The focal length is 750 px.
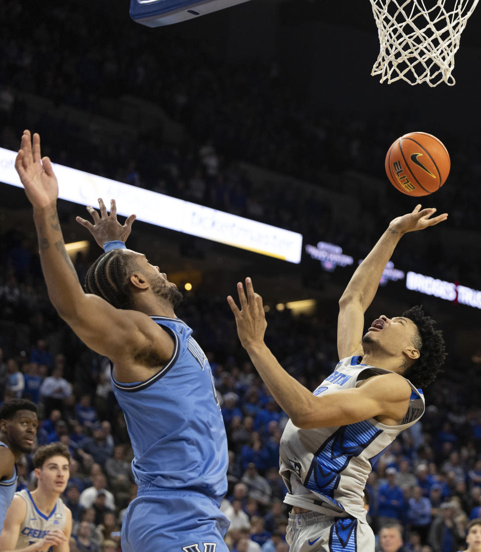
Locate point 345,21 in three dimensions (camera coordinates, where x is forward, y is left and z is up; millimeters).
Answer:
(22453, -3144, 7631)

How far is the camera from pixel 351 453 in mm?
3141

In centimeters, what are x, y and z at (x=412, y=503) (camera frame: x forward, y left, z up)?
(1098, -251, -333)

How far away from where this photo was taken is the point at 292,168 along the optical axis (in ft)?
61.3

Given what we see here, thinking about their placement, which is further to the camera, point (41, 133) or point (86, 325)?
point (41, 133)

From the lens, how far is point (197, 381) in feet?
8.75

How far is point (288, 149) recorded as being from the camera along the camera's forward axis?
19234 millimetres

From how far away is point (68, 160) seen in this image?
12.8 metres

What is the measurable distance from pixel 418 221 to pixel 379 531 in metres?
7.56

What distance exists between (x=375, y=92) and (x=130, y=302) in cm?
2176

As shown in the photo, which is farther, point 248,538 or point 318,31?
point 318,31

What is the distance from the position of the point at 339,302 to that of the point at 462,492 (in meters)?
8.87

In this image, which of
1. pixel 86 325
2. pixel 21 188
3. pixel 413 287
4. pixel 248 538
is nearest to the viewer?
pixel 86 325

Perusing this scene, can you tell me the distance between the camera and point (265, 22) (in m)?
22.2

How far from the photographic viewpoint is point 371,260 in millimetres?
3938

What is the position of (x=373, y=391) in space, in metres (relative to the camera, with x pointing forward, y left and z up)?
(3.00, -0.53, -0.46)

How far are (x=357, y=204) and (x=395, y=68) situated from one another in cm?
1573

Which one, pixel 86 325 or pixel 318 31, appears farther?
pixel 318 31

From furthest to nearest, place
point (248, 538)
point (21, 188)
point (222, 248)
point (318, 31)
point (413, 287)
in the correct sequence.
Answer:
point (318, 31) → point (413, 287) → point (222, 248) → point (21, 188) → point (248, 538)

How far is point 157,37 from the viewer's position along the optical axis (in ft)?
61.6

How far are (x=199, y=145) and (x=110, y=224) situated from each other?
1362 centimetres

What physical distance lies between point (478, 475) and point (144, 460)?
11078 millimetres

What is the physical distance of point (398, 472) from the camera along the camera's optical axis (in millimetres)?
11820
